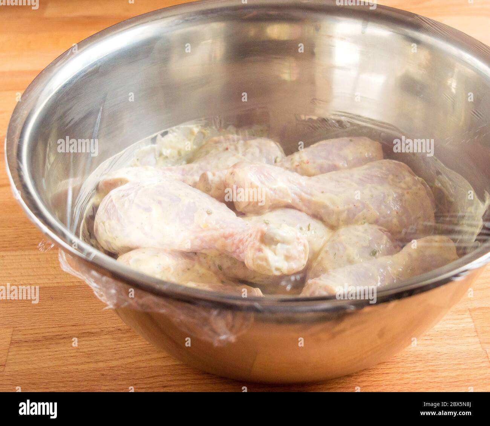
Prompt: What's the z-distance of the raw chicken drumstick at column 192, row 227 from the camera?
(A) 1482 mm (B) 263 mm (C) 833 mm (D) 468 mm
Response: (D) 468 mm

Prompt: Roughly how long would you say the raw chicken drumstick at column 192, row 227 is?
(A) 120 mm (B) 68 mm
Response: (A) 120 mm

